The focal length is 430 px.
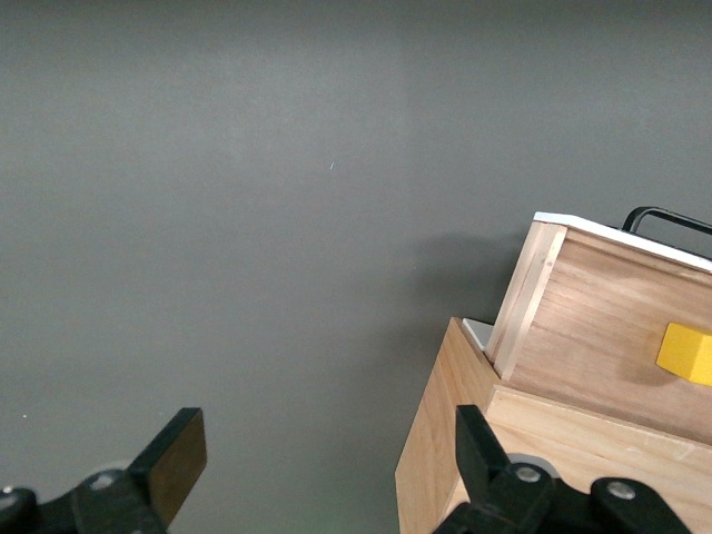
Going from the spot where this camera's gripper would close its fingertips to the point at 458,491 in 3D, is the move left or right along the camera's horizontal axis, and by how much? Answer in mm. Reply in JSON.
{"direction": "right", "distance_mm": 104}

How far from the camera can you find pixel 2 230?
57.4cm

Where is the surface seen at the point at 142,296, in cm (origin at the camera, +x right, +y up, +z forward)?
(-29.8, -3.4, 59.0)

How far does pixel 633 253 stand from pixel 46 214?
2.303ft

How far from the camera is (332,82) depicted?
525 mm

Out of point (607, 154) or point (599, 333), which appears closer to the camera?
point (599, 333)

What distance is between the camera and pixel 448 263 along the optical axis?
22.43 inches

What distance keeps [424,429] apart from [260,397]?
0.773ft

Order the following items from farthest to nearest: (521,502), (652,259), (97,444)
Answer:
(97,444), (652,259), (521,502)

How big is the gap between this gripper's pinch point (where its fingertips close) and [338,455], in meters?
0.517

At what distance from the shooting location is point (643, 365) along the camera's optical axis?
0.450m

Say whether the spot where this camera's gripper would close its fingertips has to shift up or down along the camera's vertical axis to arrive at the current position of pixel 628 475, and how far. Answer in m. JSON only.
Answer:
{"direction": "down", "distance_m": 0.126}

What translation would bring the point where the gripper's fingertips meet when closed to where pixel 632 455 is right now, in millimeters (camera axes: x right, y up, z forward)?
(260, -106, 226)

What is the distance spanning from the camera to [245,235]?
1.863 feet

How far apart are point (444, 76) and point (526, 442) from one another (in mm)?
416

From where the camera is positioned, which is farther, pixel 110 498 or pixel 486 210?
pixel 486 210

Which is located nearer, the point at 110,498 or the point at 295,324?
the point at 110,498

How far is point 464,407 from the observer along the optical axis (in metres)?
0.146

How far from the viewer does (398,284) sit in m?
0.577

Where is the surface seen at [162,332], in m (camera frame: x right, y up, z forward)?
(-0.275, -0.084, 0.600)

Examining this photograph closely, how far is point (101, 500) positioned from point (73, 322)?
607mm

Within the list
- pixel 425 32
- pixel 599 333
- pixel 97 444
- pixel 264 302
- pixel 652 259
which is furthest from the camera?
pixel 97 444

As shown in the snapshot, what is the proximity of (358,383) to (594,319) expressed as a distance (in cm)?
31.5

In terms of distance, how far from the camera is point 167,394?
621mm

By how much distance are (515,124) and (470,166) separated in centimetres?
7.4

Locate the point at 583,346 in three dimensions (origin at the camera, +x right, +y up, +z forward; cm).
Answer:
(23.4, -7.8, 44.7)

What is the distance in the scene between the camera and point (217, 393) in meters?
0.619
